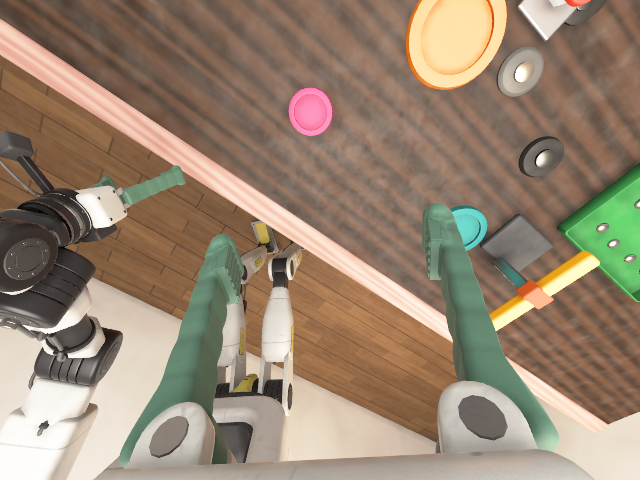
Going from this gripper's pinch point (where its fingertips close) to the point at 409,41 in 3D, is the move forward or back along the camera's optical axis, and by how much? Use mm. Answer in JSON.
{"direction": "forward", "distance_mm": 321}

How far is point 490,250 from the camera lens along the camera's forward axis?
70.0 cm

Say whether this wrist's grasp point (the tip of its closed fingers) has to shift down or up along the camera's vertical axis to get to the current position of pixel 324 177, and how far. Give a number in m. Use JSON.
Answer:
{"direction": "up", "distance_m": 0.152}

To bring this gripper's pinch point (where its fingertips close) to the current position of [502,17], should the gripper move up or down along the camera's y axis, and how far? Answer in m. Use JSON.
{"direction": "up", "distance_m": 0.401}

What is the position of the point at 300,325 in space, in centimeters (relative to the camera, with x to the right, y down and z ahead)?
(-14.2, 62.4, 192.9)

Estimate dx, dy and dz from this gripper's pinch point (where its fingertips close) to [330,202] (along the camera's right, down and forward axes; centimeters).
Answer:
(2.2, -9.5, 49.3)

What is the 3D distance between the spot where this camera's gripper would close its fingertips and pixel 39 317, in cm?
35.7

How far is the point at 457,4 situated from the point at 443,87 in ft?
0.424

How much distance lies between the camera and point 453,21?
486 millimetres

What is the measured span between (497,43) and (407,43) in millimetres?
166

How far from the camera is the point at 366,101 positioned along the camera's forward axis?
1.834 feet

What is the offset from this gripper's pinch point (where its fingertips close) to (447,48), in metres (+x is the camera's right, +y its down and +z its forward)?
(0.239, -0.366, 0.329)

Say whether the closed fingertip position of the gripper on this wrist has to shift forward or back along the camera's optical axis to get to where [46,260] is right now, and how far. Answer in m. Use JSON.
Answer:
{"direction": "forward", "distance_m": 0.113}

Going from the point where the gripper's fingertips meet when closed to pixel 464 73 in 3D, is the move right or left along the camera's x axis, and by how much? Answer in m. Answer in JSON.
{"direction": "right", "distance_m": 0.278}

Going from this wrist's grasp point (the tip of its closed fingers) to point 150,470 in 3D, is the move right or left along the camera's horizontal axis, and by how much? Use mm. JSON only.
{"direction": "left", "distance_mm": 40}

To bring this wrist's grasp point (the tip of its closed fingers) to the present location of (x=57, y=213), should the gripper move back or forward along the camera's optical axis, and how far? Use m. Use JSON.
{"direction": "forward", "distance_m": 0.138}

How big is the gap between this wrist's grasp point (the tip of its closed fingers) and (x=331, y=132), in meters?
0.479

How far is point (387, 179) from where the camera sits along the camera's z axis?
25.07 inches

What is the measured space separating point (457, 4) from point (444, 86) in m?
0.128

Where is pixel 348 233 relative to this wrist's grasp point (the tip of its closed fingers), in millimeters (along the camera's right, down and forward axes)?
(72, -18, 533)
